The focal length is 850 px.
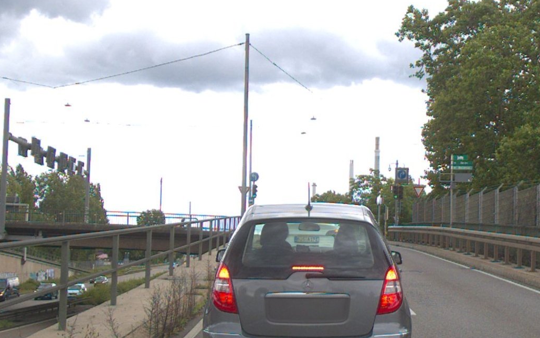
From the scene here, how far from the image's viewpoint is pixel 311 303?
6788 millimetres

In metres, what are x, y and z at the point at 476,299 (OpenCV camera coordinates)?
(3.64, 2.19, 14.68)

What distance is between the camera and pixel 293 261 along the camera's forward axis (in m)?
7.01

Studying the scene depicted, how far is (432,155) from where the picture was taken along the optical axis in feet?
142

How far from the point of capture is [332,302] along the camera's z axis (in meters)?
6.73

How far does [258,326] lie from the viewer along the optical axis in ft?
22.1

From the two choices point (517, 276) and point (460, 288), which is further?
point (517, 276)

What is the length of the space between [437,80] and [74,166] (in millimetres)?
39079

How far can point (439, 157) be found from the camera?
41933mm

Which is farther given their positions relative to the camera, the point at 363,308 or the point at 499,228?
the point at 499,228

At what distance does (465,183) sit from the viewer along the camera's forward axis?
1579 inches

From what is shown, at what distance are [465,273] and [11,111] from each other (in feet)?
141

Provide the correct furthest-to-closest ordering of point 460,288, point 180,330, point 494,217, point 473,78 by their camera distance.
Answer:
point 473,78
point 494,217
point 460,288
point 180,330

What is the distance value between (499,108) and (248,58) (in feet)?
65.2

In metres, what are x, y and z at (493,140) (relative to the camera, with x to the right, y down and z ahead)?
(10.13, -1.26, 37.82)

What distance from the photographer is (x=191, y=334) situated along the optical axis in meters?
10.5

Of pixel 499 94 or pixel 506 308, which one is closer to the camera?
pixel 506 308

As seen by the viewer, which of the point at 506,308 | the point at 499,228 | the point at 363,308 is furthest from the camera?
the point at 499,228

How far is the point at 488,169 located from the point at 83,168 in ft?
150

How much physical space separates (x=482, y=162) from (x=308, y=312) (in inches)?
1306

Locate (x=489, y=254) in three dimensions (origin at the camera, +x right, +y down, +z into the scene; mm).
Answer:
(7202, 2665, 27299)

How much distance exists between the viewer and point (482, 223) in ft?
95.4

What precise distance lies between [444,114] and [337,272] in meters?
31.5
